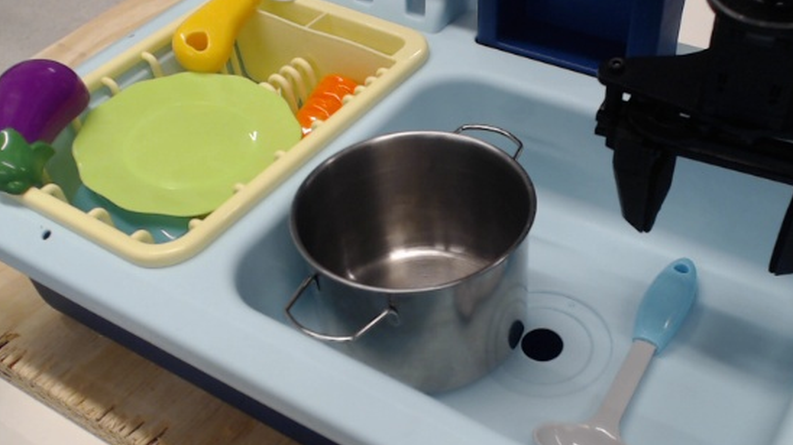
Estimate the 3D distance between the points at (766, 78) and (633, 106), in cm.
5.2
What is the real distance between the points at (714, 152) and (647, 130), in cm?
2.4
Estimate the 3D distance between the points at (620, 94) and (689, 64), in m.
0.03
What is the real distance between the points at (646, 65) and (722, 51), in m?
0.04
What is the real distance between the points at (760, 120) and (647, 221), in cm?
6.9
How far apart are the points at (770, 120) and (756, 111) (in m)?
0.005
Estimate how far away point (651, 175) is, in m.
0.31
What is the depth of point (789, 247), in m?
0.31
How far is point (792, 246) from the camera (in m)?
0.31
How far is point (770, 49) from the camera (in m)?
0.26
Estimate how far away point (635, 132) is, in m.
0.30
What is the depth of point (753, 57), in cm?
25.9
